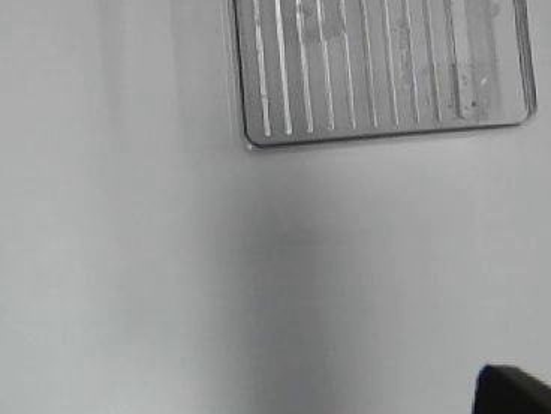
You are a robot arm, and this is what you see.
The distance between the lens and the spot at <208, 116> is 38.4 centimeters.
The spot at <512, 180> is at a depth of 39.9 centimeters.
The spot at <481, 312> sits 39.0 centimeters from the camera.
Looking through the camera, the spot at <397, 132> is about 39.4 centimeters away.
